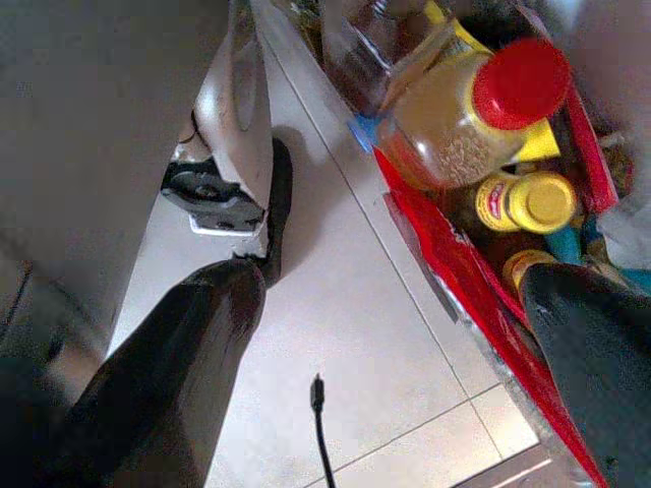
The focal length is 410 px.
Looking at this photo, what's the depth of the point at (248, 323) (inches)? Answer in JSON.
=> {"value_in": 3.6}
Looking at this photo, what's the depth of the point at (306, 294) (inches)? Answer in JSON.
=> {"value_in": 25.1}
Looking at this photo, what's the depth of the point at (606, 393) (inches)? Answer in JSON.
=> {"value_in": 2.8}
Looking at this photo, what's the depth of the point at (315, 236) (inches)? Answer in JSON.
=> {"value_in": 24.5}
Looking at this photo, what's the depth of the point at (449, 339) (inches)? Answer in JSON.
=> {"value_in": 24.8}
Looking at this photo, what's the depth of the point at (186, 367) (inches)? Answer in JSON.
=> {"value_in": 2.4}
